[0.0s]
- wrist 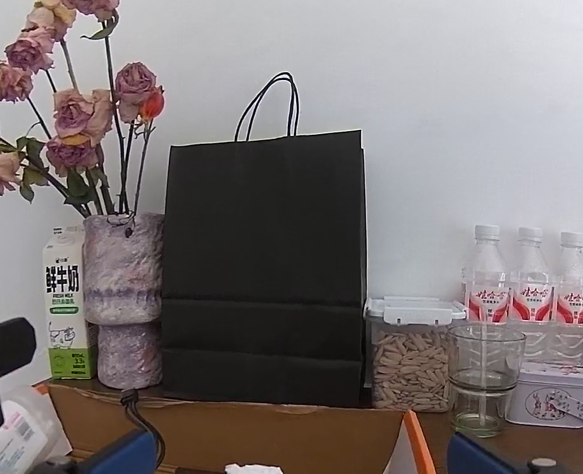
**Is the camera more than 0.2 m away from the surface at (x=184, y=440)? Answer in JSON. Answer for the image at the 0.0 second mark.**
{"value": true}

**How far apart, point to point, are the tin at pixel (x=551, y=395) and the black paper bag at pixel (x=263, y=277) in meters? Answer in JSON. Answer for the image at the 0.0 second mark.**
{"value_m": 0.359}

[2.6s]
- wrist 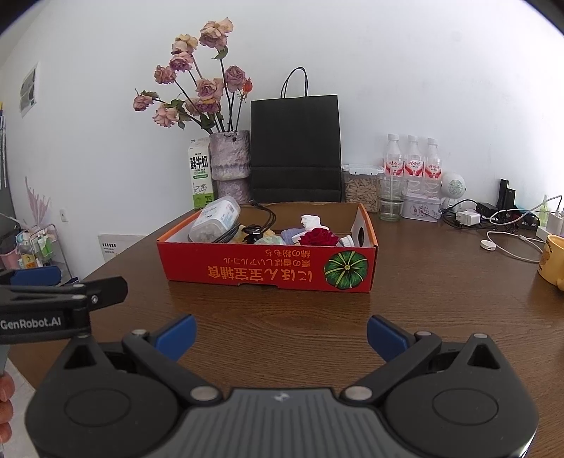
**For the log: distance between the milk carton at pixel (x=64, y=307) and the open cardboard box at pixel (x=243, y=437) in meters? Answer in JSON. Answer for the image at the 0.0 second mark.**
{"value_m": 0.405}

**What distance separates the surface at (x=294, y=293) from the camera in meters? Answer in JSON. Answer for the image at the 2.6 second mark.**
{"value_m": 0.365}

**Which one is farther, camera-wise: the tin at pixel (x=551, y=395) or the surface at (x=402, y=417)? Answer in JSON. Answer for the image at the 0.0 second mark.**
{"value": "tin at pixel (x=551, y=395)"}

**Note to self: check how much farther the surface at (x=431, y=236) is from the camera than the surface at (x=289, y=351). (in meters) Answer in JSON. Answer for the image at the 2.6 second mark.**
{"value_m": 0.266}

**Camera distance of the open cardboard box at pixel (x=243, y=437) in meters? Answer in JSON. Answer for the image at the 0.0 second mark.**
{"value_m": 0.337}

